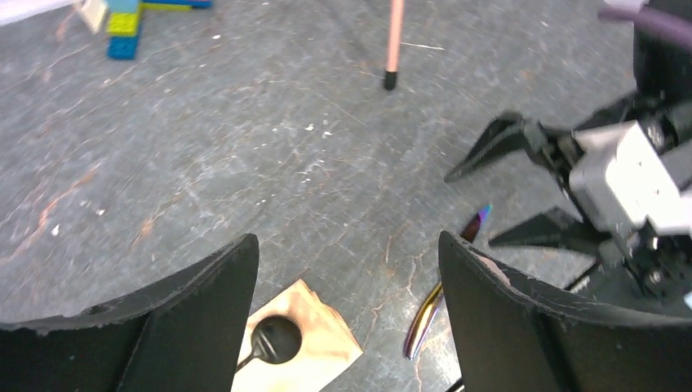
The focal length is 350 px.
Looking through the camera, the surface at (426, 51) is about 0.54 m away.
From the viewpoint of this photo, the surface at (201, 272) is 0.10 m away.
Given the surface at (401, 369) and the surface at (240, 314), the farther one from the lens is the surface at (401, 369).
